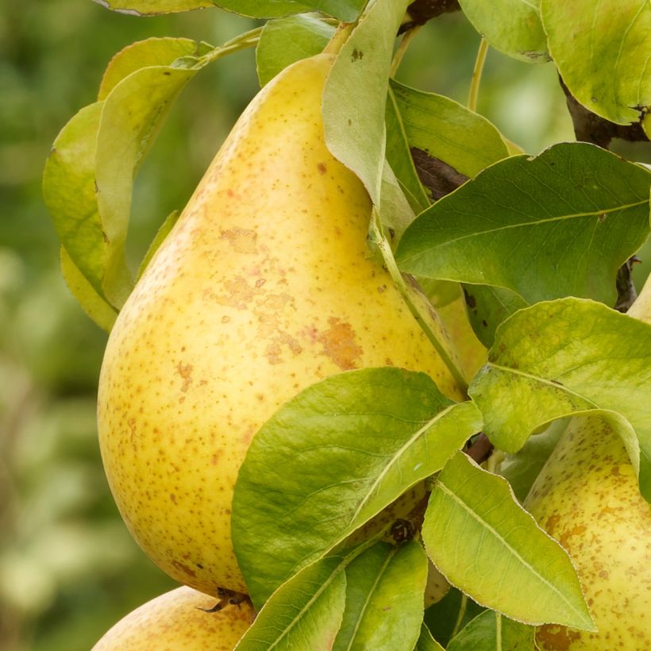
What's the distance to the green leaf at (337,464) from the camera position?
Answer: 35.0cm, roughly.
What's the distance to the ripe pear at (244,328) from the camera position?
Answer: 36.6cm, roughly.
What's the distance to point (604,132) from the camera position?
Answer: 43.6cm, roughly.
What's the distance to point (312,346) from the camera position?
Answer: 36.5cm, roughly.
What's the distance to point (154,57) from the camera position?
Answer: 46.5cm, roughly.
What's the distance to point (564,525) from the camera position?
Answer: 37.6cm, roughly.
